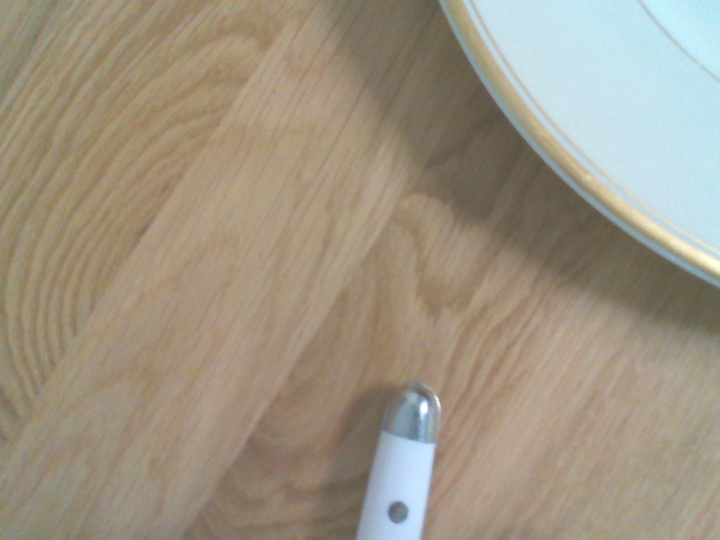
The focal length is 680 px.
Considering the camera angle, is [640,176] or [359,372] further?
[359,372]

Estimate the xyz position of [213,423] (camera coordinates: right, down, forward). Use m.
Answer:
(-0.037, 0.040, 0.172)

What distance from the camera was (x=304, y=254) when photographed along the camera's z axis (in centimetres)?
17.5

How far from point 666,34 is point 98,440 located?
0.171 meters

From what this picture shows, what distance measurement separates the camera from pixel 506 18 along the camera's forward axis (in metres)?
0.155

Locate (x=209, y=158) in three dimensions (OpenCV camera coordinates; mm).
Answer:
(-39, -27, 176)

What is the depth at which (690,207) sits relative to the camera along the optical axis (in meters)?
0.152

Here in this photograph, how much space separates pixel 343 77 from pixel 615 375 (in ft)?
0.337

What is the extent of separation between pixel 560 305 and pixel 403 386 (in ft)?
0.147

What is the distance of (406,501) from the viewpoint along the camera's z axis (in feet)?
0.509

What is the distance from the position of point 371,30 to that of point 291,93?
0.027 m

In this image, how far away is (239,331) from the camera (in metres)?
0.174

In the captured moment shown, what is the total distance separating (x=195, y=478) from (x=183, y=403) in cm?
1.9

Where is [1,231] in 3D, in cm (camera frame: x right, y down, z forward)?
(-9.2, -0.8, 17.6)

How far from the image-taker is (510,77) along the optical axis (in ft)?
0.497

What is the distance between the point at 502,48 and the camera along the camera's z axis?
0.501 feet

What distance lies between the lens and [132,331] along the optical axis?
0.174 m

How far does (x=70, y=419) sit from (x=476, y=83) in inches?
5.27

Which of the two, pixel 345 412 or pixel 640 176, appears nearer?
pixel 640 176

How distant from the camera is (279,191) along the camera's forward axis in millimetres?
176

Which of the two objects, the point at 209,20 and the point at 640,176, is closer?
the point at 640,176
